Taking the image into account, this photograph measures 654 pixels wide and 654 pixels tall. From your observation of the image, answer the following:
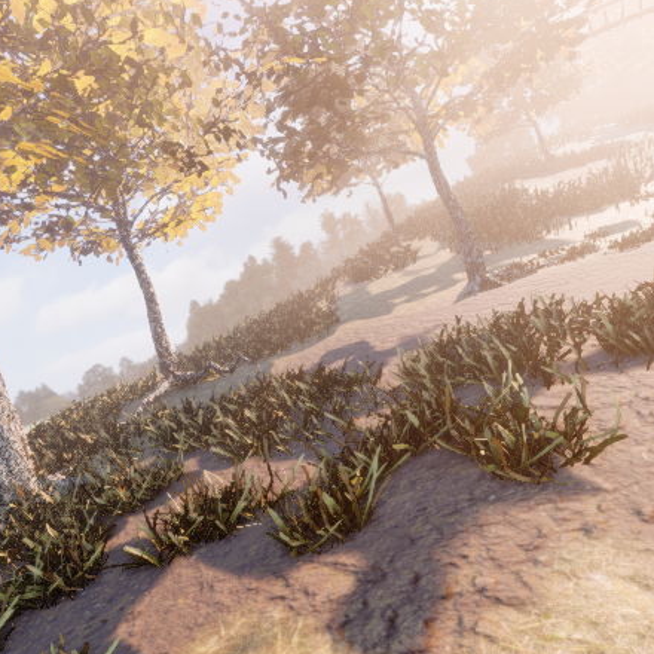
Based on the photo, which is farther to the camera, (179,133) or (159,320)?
(159,320)

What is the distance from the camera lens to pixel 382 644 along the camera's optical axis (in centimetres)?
498

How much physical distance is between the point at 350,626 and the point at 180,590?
3.13 metres

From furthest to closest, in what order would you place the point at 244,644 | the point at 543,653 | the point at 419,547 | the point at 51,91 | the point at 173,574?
the point at 51,91
the point at 173,574
the point at 419,547
the point at 244,644
the point at 543,653

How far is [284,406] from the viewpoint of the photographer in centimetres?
1407

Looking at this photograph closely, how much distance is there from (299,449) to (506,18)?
22382 millimetres

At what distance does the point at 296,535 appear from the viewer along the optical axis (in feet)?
23.3

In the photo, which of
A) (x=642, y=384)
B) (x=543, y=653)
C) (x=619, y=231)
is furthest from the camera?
(x=619, y=231)

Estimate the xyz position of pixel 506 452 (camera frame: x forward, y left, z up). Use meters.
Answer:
(7.57, -2.69, -1.95)

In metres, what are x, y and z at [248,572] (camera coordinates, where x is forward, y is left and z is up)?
(6.95, 1.21, -3.75)

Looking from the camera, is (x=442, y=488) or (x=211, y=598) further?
(x=442, y=488)

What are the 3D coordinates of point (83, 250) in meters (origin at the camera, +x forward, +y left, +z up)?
(27.06, 14.55, 4.51)

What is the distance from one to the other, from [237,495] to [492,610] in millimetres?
4999

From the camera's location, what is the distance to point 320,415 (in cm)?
1291

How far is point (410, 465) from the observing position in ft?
28.5

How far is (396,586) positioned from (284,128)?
18.9 metres

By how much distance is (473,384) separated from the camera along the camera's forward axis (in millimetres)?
11608

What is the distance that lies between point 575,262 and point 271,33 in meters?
15.3

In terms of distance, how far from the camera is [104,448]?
1552cm

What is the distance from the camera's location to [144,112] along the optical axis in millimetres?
18032

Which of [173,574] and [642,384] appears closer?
[173,574]

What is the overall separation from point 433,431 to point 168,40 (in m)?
18.0

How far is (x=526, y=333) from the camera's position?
13242 mm
